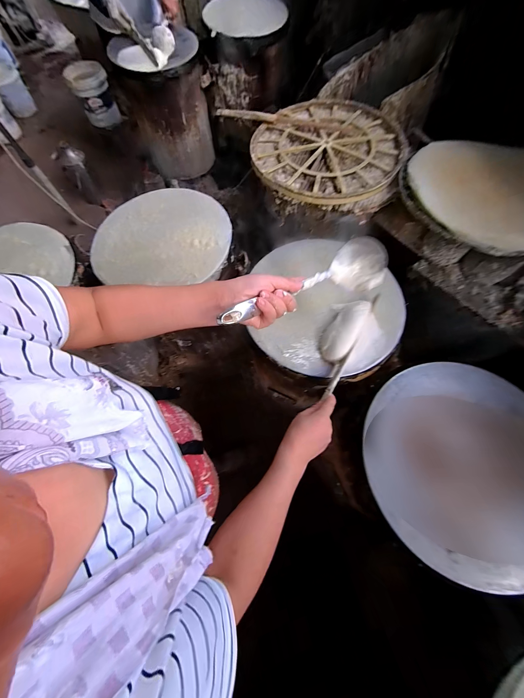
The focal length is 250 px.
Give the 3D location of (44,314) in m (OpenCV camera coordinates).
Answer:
(-0.202, -0.032, 0.236)

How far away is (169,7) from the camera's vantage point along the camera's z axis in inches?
43.30

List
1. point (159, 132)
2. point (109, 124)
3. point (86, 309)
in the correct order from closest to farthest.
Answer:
point (86, 309), point (159, 132), point (109, 124)

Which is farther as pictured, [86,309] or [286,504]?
[286,504]

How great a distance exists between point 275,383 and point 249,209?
1407mm

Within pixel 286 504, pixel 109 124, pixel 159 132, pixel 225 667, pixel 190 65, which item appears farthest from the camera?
pixel 109 124

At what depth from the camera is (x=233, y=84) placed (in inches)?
47.79

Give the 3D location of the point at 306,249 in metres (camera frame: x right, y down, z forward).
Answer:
(0.116, -0.259, 0.658)

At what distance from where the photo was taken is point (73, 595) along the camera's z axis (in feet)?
0.51

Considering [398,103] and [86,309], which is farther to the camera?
[398,103]

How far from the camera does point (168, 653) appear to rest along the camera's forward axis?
7.03 inches

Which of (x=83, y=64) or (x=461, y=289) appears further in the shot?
(x=83, y=64)

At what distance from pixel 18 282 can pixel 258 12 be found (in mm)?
1714

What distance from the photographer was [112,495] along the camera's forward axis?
0.22m

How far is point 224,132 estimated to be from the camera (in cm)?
140.9

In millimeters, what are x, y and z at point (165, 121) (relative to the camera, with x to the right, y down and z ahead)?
(-465, -1097, 1221)

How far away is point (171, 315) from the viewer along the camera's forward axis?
331 millimetres

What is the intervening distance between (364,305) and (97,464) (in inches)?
20.54

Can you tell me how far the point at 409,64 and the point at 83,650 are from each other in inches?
63.34

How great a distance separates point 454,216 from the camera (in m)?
0.54

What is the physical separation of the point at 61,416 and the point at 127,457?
0.09 meters

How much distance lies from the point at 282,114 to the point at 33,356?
90.4 centimetres

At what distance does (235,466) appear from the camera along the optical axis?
3.886 feet
